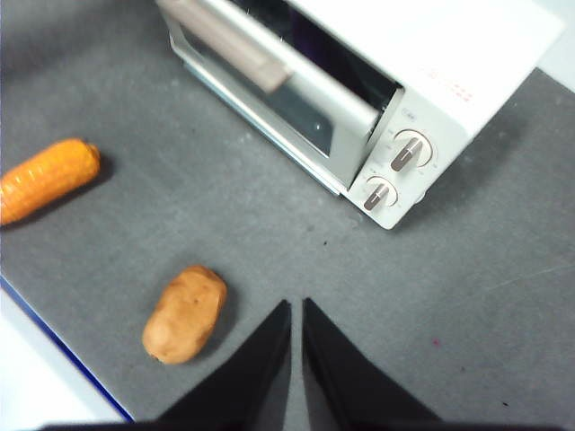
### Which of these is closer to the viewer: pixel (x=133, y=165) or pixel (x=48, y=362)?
pixel (x=48, y=362)

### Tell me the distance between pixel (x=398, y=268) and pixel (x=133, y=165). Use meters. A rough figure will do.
0.33 m

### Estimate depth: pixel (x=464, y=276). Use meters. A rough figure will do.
0.48 m

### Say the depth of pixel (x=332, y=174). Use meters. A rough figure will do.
0.46 m

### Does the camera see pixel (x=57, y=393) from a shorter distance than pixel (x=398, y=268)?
yes

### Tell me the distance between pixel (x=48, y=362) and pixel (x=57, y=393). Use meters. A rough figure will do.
0.03 m

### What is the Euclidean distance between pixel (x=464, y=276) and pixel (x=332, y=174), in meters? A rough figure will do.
0.20 m

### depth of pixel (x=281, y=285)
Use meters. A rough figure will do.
0.44 m

